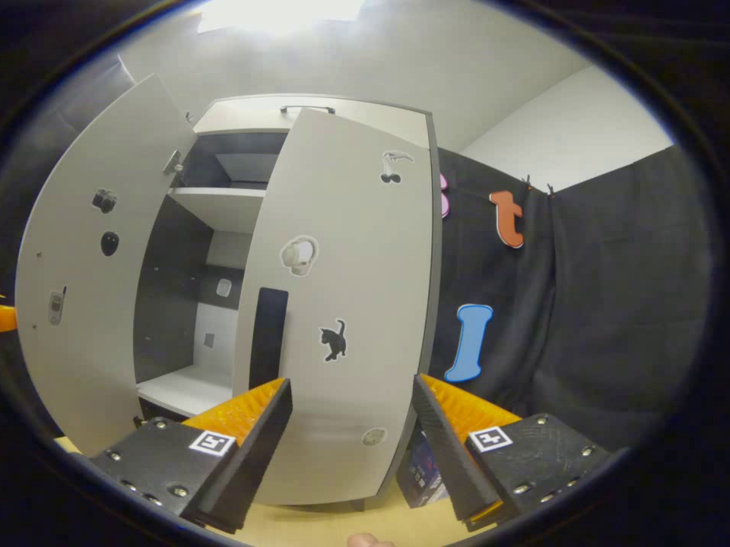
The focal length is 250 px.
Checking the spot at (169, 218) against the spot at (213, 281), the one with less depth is the spot at (169, 218).
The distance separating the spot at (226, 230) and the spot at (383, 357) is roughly 56 centimeters.
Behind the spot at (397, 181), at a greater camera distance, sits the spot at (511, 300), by 50 centimeters.
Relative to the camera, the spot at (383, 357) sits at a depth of 33 centimeters.
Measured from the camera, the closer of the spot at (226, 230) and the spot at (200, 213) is the spot at (200, 213).
